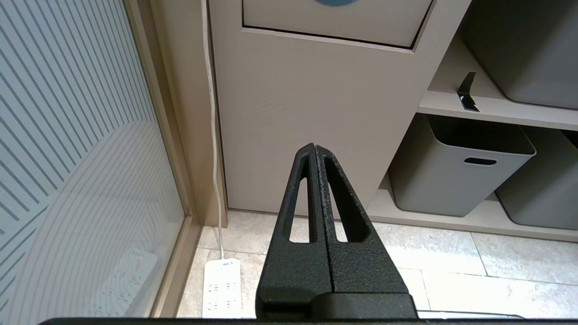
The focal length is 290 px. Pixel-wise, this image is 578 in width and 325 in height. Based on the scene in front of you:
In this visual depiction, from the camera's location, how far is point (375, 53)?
0.528 metres

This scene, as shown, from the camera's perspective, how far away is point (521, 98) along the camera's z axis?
65.5cm

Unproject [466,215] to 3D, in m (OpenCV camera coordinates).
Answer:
(0.579, 0.160, 0.944)

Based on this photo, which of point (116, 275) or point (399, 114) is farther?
point (399, 114)

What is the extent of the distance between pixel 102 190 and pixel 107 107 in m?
0.113

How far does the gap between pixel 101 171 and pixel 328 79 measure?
415 mm

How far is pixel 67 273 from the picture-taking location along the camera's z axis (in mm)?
353

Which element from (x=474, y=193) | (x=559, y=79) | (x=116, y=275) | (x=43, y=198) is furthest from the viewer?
(x=474, y=193)

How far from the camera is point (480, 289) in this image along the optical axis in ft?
2.780

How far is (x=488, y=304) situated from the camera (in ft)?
2.681

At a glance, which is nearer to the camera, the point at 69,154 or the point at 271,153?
the point at 69,154

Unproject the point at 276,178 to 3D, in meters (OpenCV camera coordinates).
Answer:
(-0.033, 0.034, 0.809)

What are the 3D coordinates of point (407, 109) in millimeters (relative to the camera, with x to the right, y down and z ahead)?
(249, -117, 612)

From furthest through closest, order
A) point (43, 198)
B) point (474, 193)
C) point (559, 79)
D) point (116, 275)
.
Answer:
point (474, 193)
point (559, 79)
point (116, 275)
point (43, 198)

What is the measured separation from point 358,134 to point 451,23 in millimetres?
275

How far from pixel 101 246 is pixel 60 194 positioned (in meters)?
0.124

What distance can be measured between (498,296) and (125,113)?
104.3 cm

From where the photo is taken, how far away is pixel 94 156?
0.374m

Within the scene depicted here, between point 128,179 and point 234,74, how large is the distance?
0.909 ft

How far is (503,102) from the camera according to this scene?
66.4 centimetres

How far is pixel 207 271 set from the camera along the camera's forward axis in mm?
786

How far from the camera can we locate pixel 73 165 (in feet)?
1.110

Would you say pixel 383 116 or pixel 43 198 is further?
pixel 383 116
